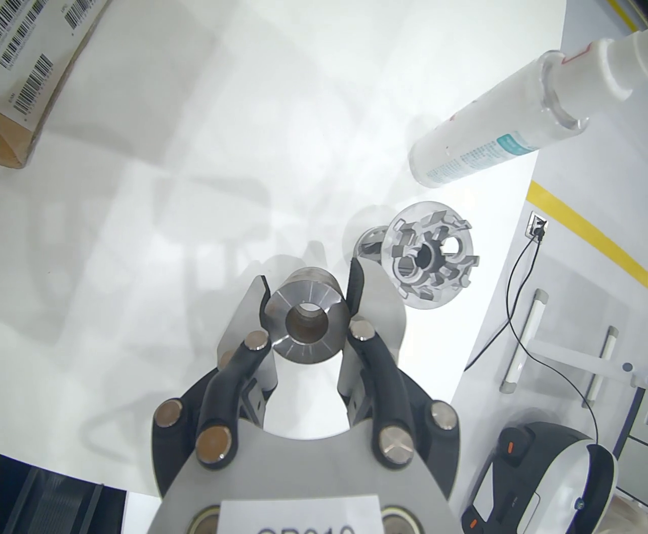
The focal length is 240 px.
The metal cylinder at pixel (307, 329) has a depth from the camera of 10 cm.
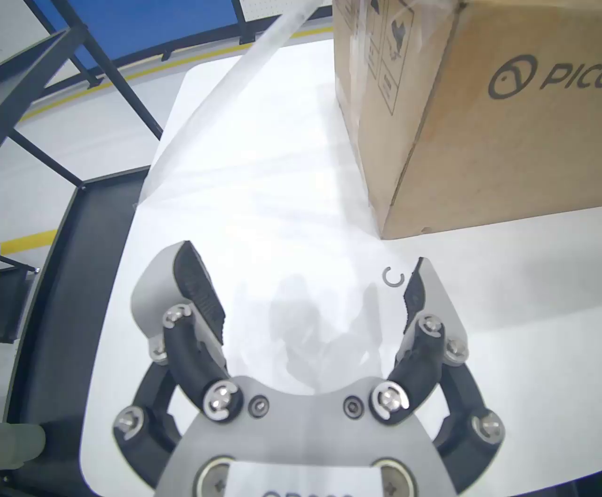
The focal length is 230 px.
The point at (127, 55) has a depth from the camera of 178 cm.
